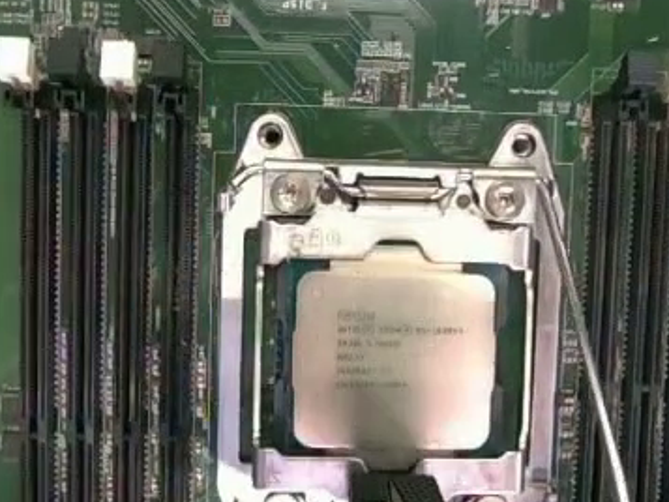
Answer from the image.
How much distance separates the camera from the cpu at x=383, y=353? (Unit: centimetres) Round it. About 16 cm from the camera.
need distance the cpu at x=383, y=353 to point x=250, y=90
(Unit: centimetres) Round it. roughly 6 cm
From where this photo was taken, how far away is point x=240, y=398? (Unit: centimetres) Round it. I'd estimate 17 cm.
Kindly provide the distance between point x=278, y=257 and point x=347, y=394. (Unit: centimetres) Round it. Around 3 cm.
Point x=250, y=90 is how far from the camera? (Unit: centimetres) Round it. Maybe 16 cm.
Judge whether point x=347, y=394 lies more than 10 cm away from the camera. yep
